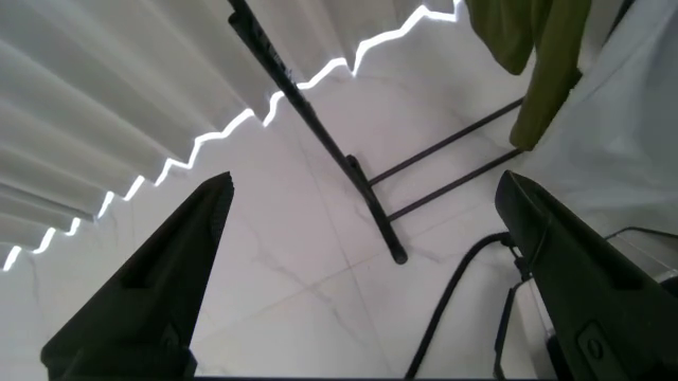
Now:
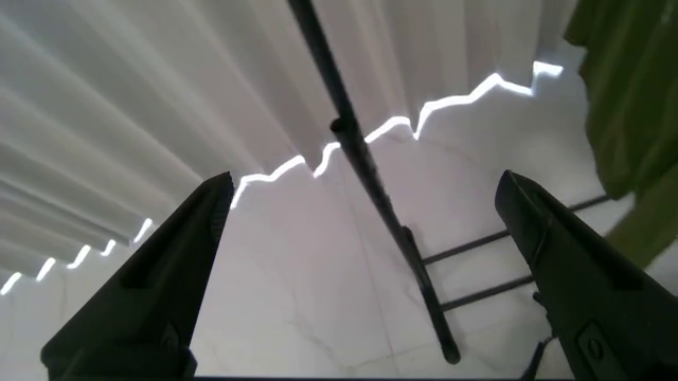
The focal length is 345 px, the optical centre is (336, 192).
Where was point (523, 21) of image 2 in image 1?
out of view
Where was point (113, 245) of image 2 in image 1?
[78, 223]
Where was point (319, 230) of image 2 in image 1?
[274, 173]
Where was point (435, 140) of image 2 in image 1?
[372, 75]
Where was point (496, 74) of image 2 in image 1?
[422, 6]
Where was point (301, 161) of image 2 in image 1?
[250, 114]
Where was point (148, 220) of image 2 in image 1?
[110, 193]
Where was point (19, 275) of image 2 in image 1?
out of view
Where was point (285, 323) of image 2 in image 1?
[252, 259]
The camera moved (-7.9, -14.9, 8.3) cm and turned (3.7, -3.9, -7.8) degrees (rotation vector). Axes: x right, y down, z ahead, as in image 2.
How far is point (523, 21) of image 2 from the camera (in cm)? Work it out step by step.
In image 1: out of view, so can't triangulate
Depth by eye ≈ 108.3 cm
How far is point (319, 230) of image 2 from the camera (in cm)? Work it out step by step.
In image 1: (274, 173)
Lens distortion: small
Without the rotation = (274, 173) rotated by (-3.7, 3.9, 7.8) degrees = (300, 189)
Shift in y = 189 - 230 = -41 px
Pixels from centre = 189 - 192 = -3 px
Depth = (focal length × move down - pixels from centre × move ahead) / shift = (345 × (-14.9) - (-3) × 8.3) / (-41) = (-5140.5 - (-24.9)) / (-41) = -5115.6 / (-41) = 124.8 cm
